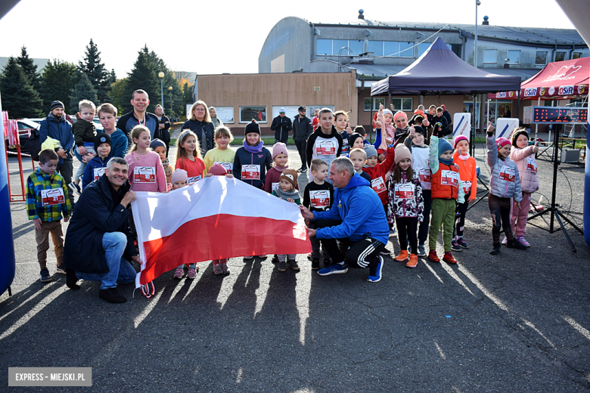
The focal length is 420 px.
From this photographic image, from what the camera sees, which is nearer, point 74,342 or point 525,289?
point 74,342

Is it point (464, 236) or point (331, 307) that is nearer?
point (331, 307)

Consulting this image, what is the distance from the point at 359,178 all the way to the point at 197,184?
6.36 ft

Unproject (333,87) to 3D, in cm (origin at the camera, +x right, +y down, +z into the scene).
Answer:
(310, -871, 3319)

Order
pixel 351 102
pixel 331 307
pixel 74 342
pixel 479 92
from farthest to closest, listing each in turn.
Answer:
pixel 351 102
pixel 479 92
pixel 331 307
pixel 74 342

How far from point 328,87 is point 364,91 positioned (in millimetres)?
3794

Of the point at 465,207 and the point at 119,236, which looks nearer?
the point at 119,236

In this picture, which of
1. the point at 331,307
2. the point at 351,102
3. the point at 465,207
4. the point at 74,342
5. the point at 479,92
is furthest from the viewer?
the point at 351,102

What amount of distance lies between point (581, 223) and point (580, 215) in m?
0.69

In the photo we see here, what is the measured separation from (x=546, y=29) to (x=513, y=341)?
51717 mm

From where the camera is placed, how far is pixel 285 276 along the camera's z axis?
5113mm

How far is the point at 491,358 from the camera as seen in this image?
326 cm

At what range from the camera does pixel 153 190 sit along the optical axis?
5.21 m

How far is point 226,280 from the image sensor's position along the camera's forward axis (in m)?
4.97

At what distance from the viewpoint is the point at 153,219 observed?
15.1ft

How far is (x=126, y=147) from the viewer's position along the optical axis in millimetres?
5984

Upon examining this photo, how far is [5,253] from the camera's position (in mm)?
4180

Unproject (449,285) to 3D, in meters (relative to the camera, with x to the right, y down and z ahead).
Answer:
(1.77, 1.02, 4.76)

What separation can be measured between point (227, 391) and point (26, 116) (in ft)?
142

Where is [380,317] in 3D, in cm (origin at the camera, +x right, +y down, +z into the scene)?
(82, 115, 399)

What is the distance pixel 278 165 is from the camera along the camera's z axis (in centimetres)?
562

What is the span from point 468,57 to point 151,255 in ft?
134

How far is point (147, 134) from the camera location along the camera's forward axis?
5250 mm
